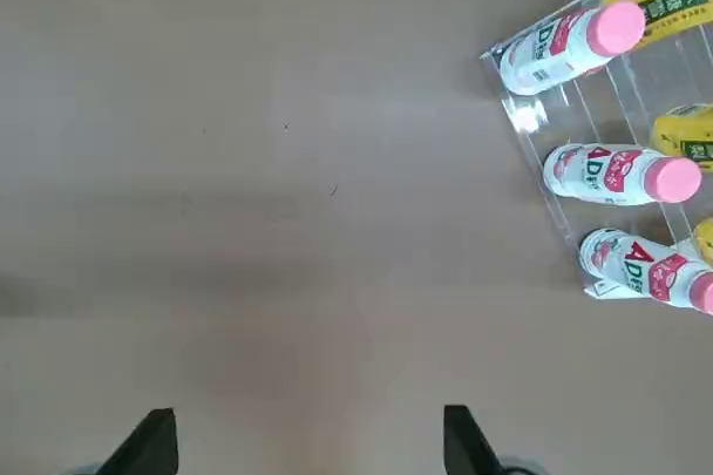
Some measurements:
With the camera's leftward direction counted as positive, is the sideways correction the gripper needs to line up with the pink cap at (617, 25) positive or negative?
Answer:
Negative.
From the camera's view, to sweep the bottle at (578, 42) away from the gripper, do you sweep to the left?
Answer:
No.
